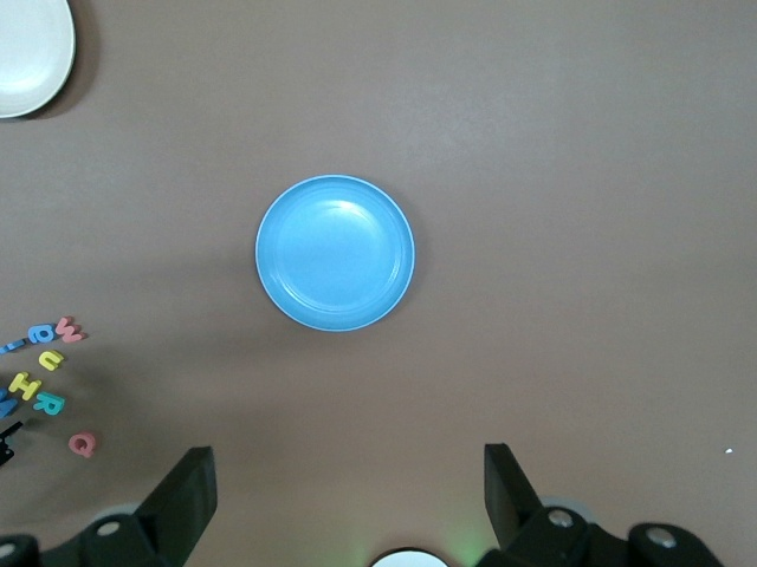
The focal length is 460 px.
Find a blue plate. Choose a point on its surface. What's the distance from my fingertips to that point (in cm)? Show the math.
Where the fingertips would meet: at (351, 451), depth ≈ 16.4 cm
Blue plate: at (335, 248), depth ≈ 58.7 cm
Ahead = object depth − fingertip depth = 58.7 − 16.4 = 42.3 cm
Right of the fingertips ≈ -4.8 cm
Down from the fingertips ≈ -10.7 cm
Distance = √(ahead² + right² + down²) = √(42.3² + (-4.8)² + (-10.7)²) = 43.9 cm
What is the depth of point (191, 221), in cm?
58.1
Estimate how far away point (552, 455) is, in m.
0.666
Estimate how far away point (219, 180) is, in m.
0.570
